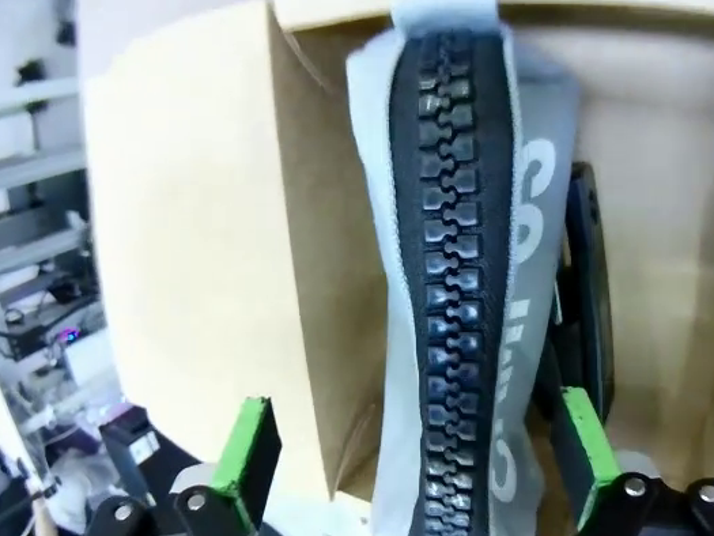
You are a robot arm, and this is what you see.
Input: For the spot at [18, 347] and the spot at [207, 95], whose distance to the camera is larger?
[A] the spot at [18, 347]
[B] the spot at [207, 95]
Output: A
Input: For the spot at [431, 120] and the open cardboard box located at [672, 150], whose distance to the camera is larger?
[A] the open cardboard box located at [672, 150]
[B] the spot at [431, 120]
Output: A
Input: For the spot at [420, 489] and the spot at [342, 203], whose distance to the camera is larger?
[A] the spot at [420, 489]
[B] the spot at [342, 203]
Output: B
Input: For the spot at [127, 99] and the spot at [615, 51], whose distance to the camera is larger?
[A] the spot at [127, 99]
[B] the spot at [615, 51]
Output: A
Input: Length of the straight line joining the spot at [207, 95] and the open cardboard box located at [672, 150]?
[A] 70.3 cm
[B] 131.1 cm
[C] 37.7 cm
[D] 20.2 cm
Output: D
